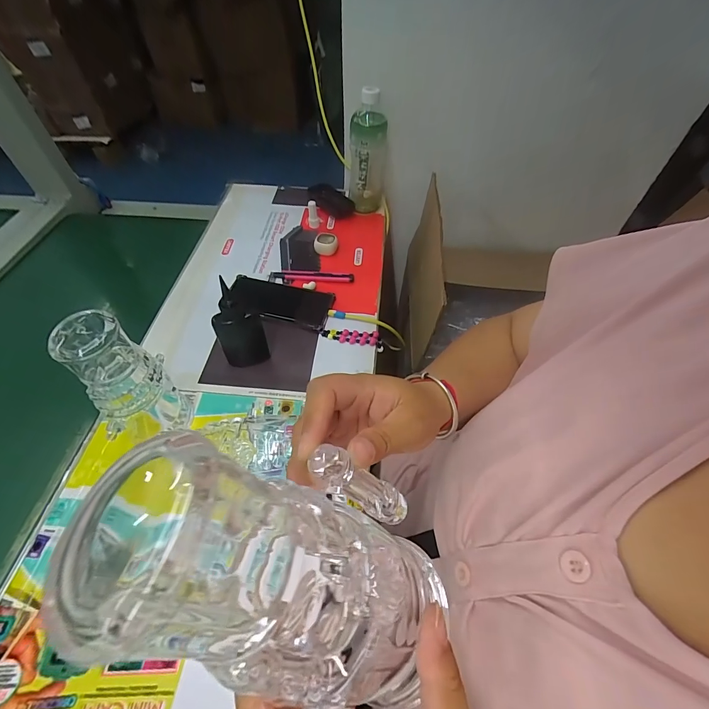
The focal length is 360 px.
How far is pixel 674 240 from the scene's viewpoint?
0.220 m

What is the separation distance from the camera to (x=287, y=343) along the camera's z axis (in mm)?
527

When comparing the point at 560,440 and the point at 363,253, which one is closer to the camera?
the point at 560,440

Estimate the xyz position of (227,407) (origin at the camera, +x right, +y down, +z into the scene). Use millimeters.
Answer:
(-161, 67, 456)

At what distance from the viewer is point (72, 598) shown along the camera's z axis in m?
0.083

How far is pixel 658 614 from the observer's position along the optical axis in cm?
15.6

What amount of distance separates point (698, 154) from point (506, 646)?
159.9 centimetres

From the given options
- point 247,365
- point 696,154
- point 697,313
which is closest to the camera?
point 697,313

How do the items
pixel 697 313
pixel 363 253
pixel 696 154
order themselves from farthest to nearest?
pixel 696 154, pixel 363 253, pixel 697 313

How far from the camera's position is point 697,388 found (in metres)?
0.180

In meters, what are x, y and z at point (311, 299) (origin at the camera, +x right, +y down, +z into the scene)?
(-0.067, -0.086, 0.558)

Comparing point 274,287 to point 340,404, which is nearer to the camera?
point 340,404

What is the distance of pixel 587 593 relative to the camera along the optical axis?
0.180m

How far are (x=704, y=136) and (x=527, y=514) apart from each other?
5.011 ft

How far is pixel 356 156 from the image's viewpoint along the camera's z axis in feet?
2.069

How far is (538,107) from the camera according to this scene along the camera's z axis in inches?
24.68

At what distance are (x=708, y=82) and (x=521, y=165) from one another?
30.9 centimetres

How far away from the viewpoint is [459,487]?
264 mm

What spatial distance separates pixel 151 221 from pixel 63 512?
2.084ft

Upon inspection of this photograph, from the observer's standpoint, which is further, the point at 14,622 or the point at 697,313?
the point at 14,622

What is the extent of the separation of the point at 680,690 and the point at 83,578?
0.219m

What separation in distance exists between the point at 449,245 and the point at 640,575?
2.712 ft

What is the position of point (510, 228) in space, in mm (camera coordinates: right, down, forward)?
(373, -300, 855)
